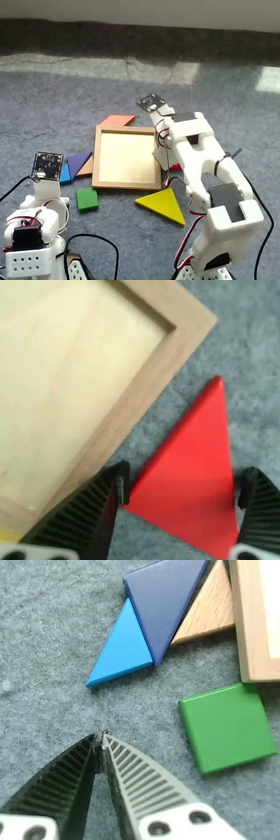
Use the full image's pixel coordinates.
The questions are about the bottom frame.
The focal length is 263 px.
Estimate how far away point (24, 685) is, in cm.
13.9
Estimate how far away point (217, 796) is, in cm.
12.6
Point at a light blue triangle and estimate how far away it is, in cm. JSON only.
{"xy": [123, 648], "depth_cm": 12.6}
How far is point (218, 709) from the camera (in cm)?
11.9
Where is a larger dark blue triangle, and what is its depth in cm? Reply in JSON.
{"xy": [169, 594], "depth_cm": 12.4}
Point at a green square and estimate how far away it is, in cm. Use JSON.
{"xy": [227, 725], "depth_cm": 11.8}
